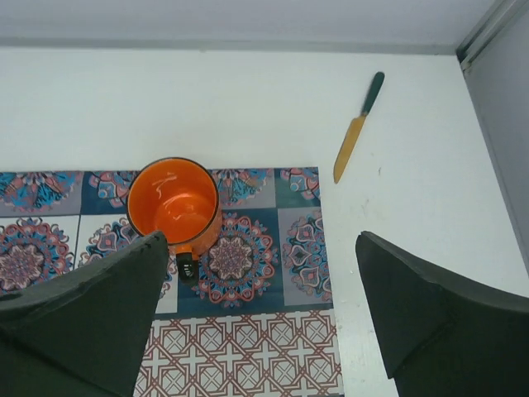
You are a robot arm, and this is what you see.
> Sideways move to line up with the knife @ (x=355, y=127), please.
12.6 cm right
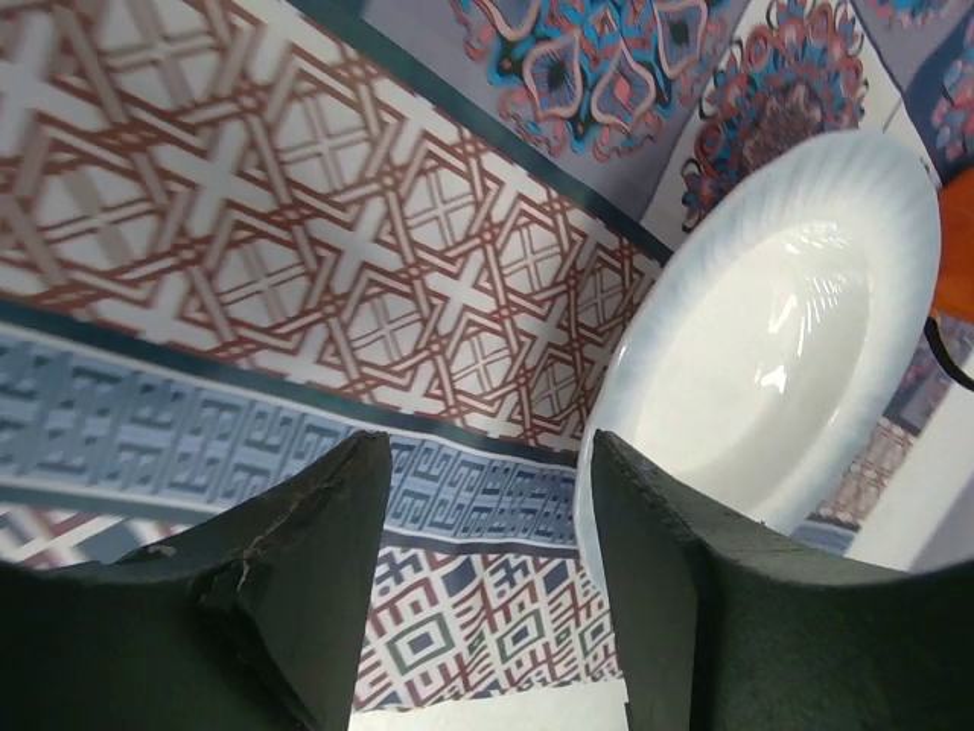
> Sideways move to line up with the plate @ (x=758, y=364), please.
12.6 cm right
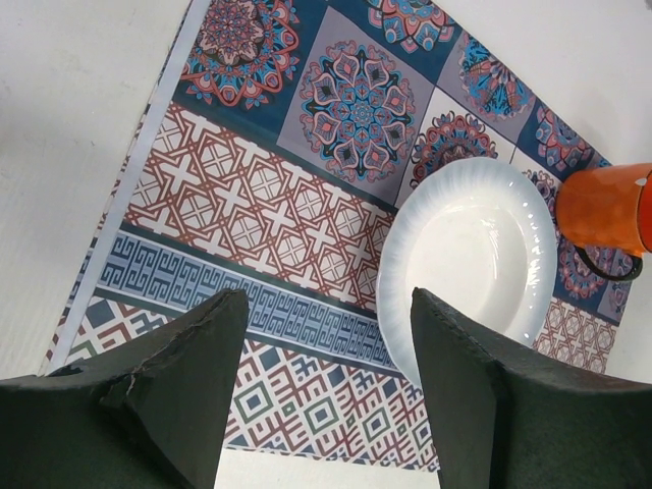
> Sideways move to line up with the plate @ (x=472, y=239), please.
13.5 cm right
